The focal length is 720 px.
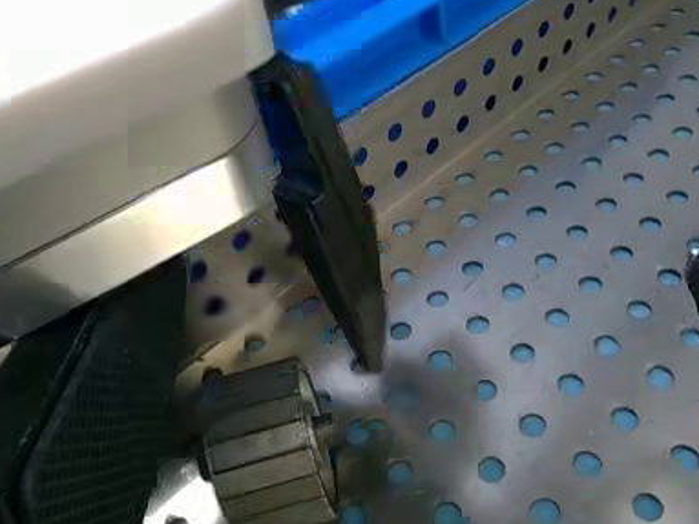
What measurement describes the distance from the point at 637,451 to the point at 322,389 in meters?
0.075

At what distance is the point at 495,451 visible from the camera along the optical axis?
0.548 feet

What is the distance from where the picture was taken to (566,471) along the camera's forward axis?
0.527ft

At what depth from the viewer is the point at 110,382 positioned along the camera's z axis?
7.3 cm

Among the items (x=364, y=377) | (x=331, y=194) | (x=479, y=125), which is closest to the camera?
(x=331, y=194)

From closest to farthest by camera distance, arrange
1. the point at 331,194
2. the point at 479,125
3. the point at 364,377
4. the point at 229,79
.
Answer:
1. the point at 229,79
2. the point at 331,194
3. the point at 364,377
4. the point at 479,125

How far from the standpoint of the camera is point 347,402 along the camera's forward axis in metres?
0.183

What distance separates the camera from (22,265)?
0.220ft

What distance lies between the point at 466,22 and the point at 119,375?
0.604 feet

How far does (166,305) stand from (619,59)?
0.775 ft

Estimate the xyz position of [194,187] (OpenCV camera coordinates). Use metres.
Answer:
(-0.016, -0.007, 0.072)

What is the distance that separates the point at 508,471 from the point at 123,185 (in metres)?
0.124

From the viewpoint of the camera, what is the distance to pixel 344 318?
0.167 metres

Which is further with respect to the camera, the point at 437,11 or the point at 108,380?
the point at 437,11

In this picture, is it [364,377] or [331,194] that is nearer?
[331,194]

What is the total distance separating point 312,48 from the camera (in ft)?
0.656

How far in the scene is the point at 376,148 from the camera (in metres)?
0.214

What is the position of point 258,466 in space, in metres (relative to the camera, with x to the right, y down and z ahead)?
(-0.018, 0.040, 0.146)

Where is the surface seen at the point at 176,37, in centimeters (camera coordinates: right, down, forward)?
(-1.5, -1.9, 5.8)

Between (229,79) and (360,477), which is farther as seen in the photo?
(360,477)

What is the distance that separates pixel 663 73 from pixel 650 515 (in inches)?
6.62

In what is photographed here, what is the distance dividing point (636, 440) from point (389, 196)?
0.337 ft

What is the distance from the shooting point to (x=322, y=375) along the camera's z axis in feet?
0.623
